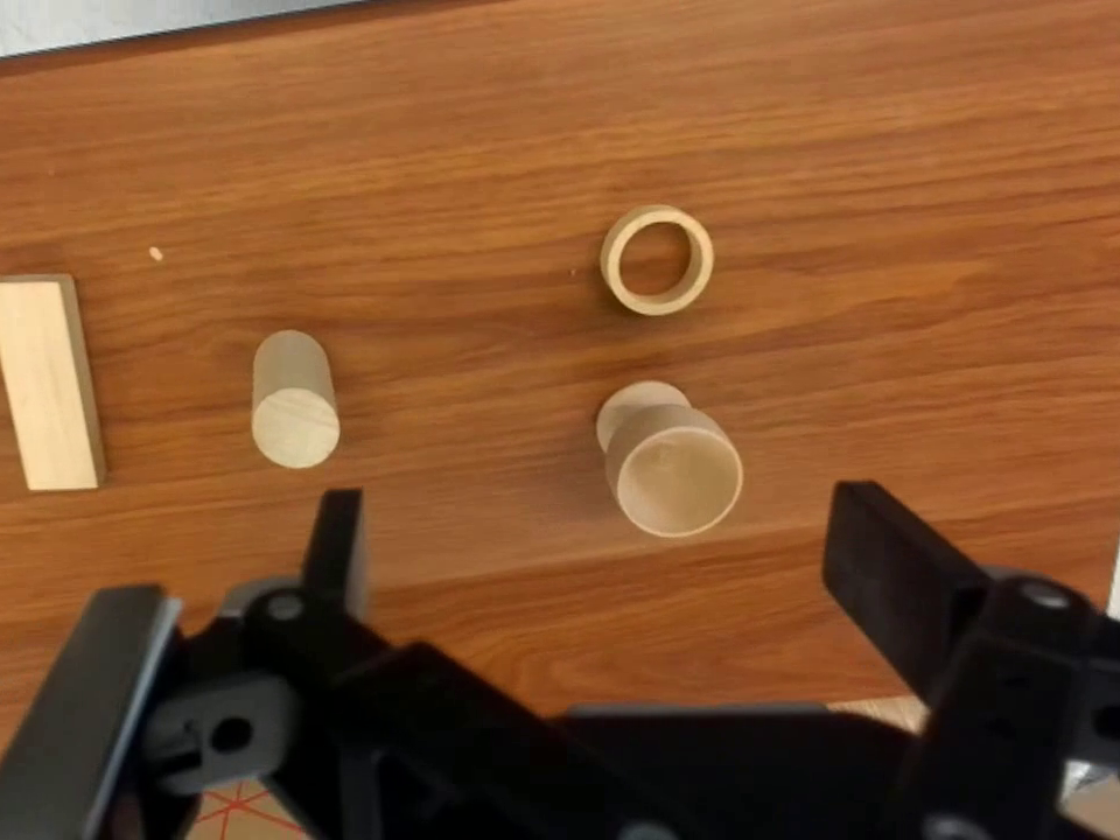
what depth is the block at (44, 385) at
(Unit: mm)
355 mm.

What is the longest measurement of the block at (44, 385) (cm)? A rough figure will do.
9 cm.

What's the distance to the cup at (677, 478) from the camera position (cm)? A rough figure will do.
34 cm.

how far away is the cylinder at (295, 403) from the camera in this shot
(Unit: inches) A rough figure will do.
12 in.

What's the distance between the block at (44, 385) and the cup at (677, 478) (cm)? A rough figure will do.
26 cm.

